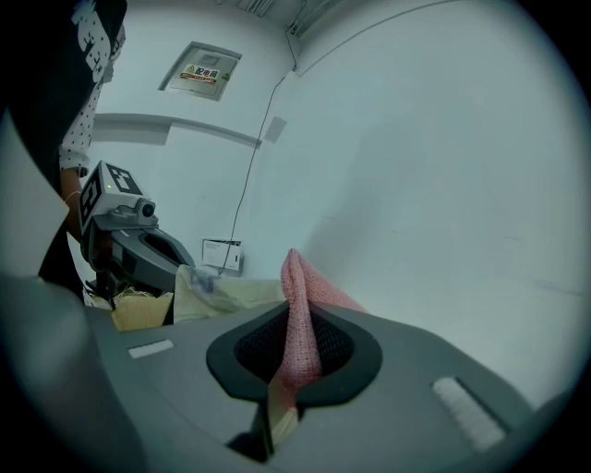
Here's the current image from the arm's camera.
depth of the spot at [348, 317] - 0.073m
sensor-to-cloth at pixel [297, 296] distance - 0.096m
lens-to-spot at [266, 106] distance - 0.846m
